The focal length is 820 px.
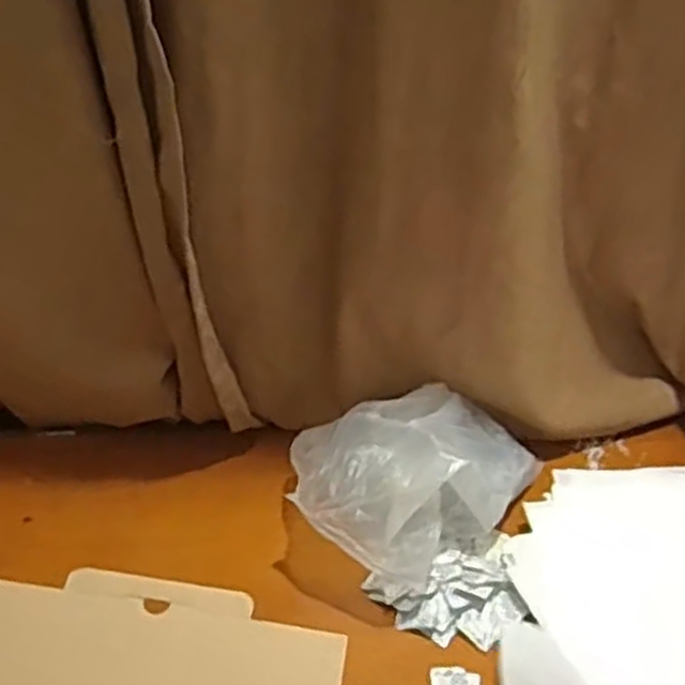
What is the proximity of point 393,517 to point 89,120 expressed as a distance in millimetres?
404

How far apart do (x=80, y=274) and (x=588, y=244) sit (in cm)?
47.8

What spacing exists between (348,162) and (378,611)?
15.55 inches

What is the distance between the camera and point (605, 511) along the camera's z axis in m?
0.80

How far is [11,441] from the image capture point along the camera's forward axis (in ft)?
2.94

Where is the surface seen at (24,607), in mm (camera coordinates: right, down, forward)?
(-226, 188, 577)

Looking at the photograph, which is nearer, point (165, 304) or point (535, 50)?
point (535, 50)

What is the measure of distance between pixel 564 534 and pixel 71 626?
450 mm

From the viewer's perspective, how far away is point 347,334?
785 millimetres

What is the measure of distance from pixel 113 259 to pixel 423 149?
0.29 meters

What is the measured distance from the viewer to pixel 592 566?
30.21 inches

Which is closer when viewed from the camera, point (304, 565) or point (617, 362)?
point (304, 565)

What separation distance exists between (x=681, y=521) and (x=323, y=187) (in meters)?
0.47

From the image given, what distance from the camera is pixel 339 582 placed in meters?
0.76

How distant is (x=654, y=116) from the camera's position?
696 millimetres

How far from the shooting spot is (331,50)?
62.1 centimetres

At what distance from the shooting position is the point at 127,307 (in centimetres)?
74.6

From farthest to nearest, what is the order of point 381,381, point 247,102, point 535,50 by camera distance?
point 381,381
point 247,102
point 535,50

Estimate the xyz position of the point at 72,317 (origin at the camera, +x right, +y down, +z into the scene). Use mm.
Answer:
(-254, -24, 764)

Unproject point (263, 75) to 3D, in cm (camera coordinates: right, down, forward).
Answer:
(-6.0, -20.3, 62.3)

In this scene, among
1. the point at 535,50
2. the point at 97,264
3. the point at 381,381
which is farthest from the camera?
the point at 381,381

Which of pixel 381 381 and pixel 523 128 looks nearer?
pixel 523 128

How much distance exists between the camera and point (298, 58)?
2.032 feet
